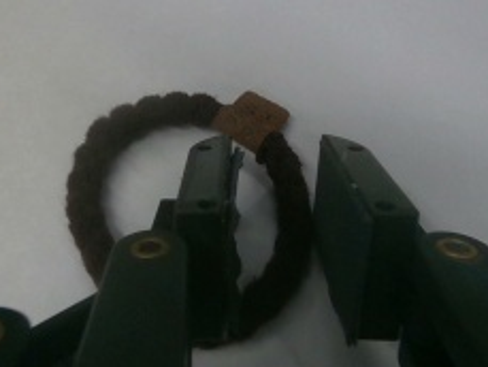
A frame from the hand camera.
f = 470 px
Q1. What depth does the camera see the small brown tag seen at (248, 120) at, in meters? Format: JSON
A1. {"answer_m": 0.123}

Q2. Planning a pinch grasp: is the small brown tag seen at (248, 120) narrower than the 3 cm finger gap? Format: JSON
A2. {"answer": true}

